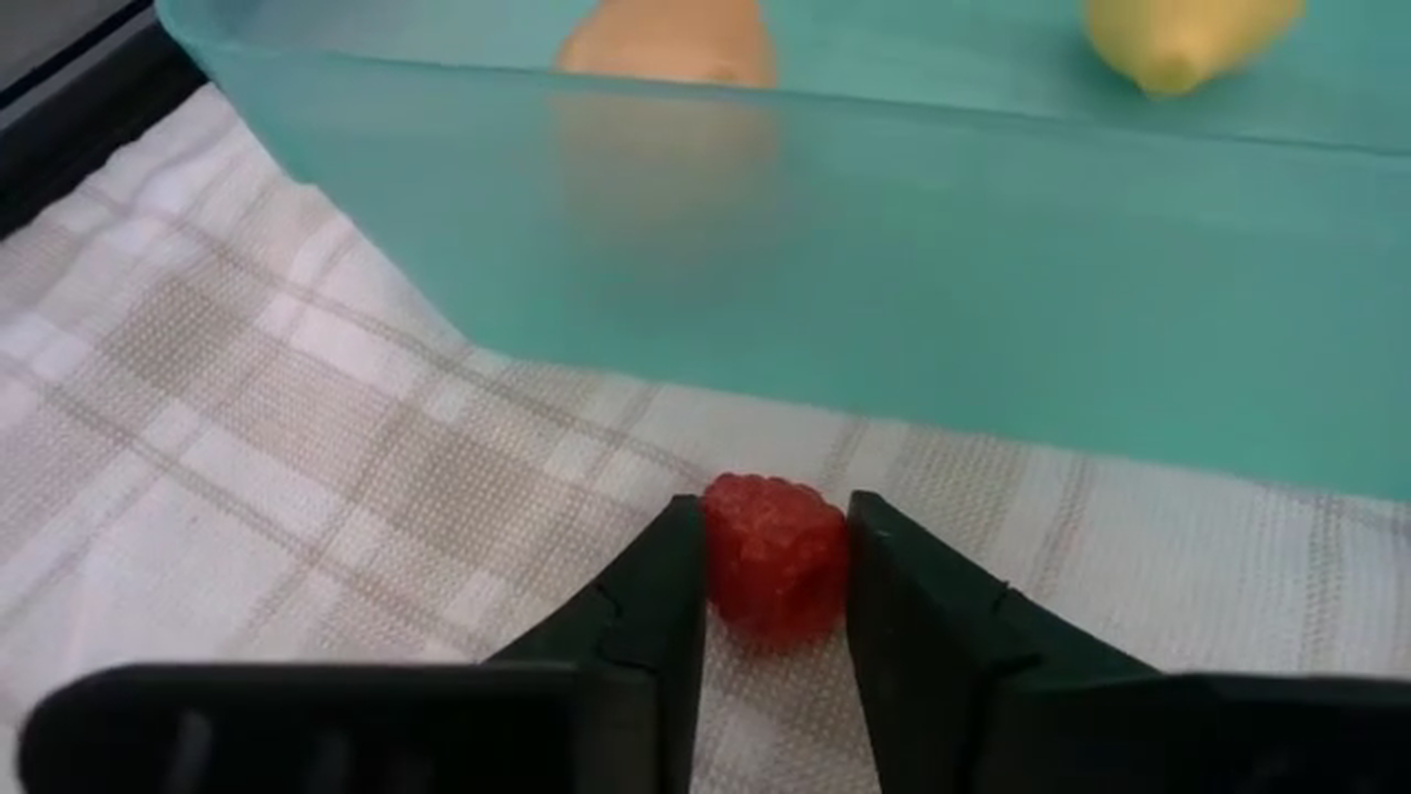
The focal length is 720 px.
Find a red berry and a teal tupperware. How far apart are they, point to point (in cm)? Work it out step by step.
Red berry: pixel (774, 554), depth: about 9.5 cm
Teal tupperware: pixel (885, 243), depth: about 8.3 cm
Difference in the image plane: about 4.0 cm
Depth difference = 9.5 - 8.3 = 1.2 cm
Distance = sqrt(difference in the image plane^2 + depth difference^2) = sqrt(4.0^2 + 1.2^2) = 4.2 cm
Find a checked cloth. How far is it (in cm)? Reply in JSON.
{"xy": [263, 462], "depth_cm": 12.6}
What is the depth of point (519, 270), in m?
0.105
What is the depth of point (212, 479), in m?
0.124
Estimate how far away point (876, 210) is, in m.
0.078
